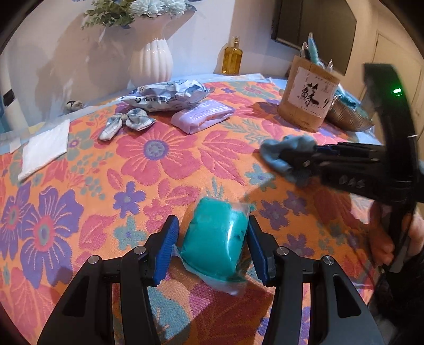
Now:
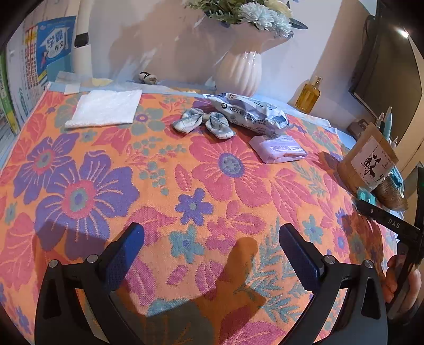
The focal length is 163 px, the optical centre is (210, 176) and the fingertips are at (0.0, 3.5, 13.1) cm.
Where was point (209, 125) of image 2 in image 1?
[129, 123]
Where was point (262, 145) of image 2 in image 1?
[181, 118]
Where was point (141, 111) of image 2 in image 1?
[72, 138]
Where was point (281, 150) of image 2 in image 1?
[201, 116]
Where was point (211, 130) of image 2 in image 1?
[131, 127]
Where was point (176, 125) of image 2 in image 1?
[101, 136]
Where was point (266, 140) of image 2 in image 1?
[185, 112]
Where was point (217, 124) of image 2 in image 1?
[135, 118]
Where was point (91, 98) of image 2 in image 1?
[31, 146]
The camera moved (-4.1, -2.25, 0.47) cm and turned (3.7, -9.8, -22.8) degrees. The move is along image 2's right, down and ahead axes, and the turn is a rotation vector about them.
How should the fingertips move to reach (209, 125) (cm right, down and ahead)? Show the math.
Match in image 1: (129, 123)
Lens distortion: too large to triangulate
Depth by eye ≈ 20.6 cm
Right of the camera ≈ -0.1 cm
Down from the camera ≈ -6.7 cm
Offset = (right, down, depth) - fingertips = (-0.1, -6.7, 20.6) - (0.0, 3.5, 13.1) = (-0.1, -10.2, 7.5) cm
Between the fingers? no
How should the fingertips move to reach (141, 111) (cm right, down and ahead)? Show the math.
Match in image 1: (72, 138)
Lens distortion: too large to triangulate
Depth by eye ≈ 21.0 cm
Right of the camera ≈ -10.1 cm
Down from the camera ≈ -9.5 cm
Offset = (right, down, depth) - fingertips = (-10.1, -9.5, 21.0) - (0.0, 3.5, 13.1) = (-10.1, -13.0, 7.9) cm
Between the fingers? no
